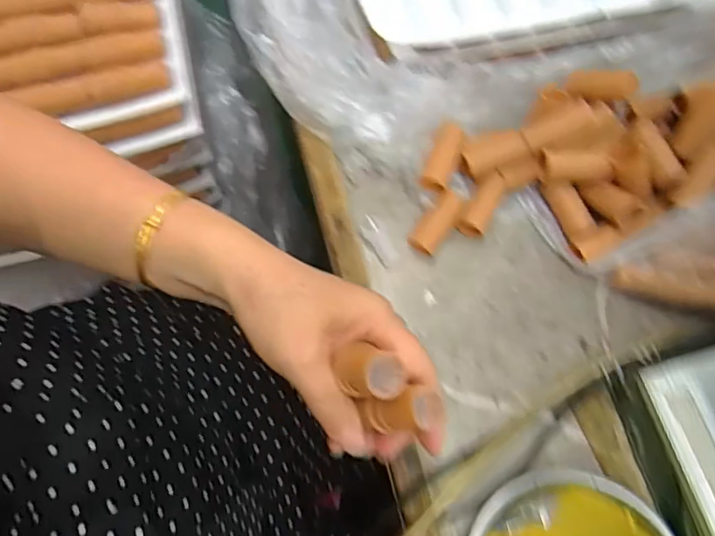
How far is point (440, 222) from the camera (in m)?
0.373
